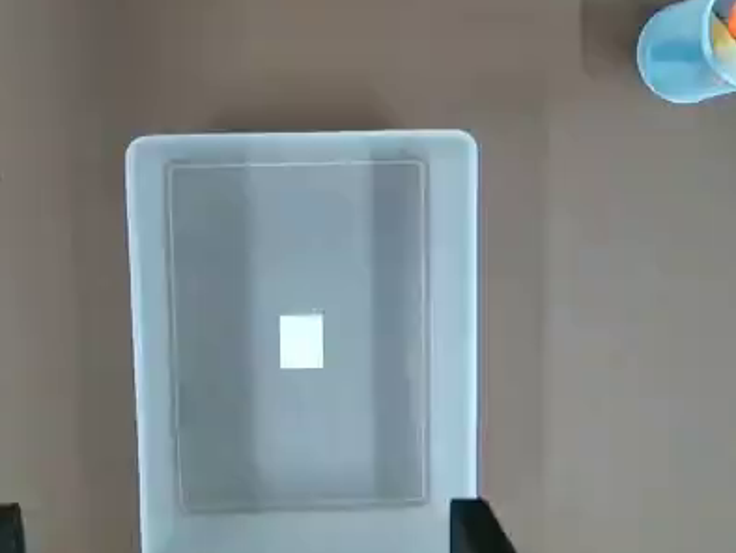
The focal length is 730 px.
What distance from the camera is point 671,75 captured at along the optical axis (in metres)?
0.581

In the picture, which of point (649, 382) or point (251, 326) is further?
point (649, 382)

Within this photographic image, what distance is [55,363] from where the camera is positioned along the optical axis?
574mm

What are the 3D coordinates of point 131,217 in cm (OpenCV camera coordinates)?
(-16.3, -4.0, 48.2)

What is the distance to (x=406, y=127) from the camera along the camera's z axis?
1.940 ft

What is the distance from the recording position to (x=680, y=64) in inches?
22.23

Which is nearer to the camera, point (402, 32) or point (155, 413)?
point (155, 413)

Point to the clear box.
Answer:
(301,352)

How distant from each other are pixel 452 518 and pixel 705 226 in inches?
22.37

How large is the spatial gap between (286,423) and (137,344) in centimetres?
16.3

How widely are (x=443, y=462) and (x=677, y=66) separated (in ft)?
1.160

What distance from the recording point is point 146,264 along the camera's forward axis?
518 millimetres

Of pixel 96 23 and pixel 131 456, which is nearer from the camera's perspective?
pixel 96 23

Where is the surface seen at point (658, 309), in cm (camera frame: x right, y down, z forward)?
(24.1, 2.7, 63.8)

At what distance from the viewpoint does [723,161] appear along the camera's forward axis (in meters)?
0.631

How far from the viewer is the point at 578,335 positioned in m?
0.631

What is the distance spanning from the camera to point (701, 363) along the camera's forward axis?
0.649 metres

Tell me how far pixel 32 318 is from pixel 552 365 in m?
0.434
